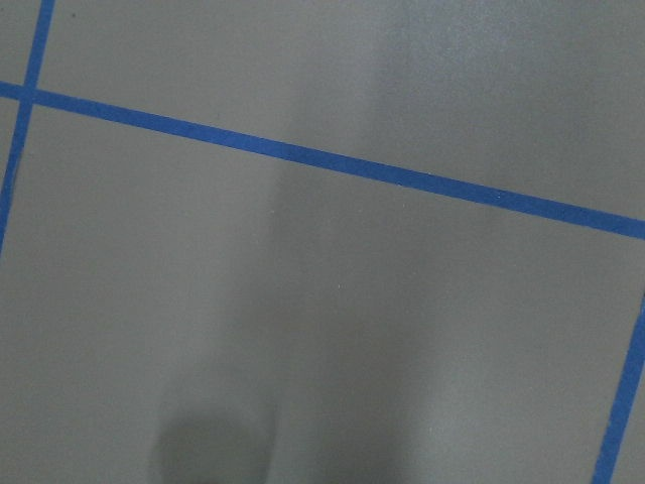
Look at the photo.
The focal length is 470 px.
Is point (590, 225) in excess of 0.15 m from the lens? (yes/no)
yes
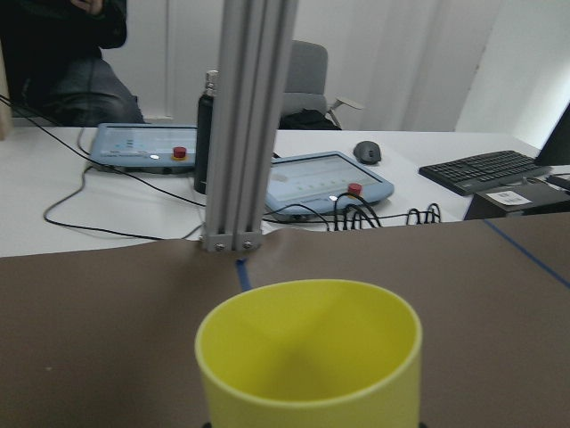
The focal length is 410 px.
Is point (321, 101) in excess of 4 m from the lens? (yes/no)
no
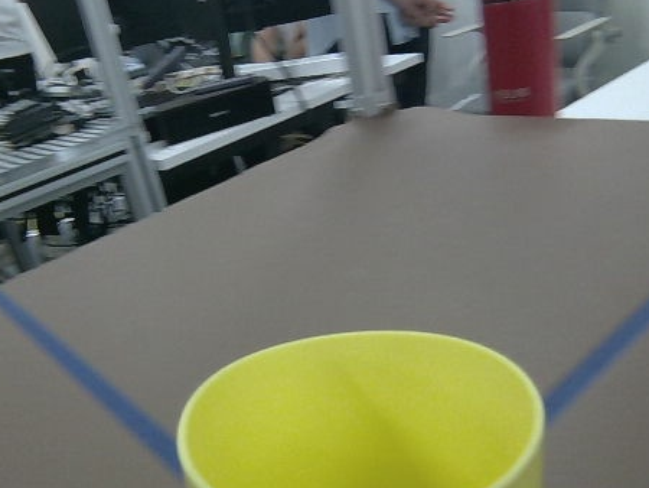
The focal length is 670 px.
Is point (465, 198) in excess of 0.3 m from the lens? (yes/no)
yes
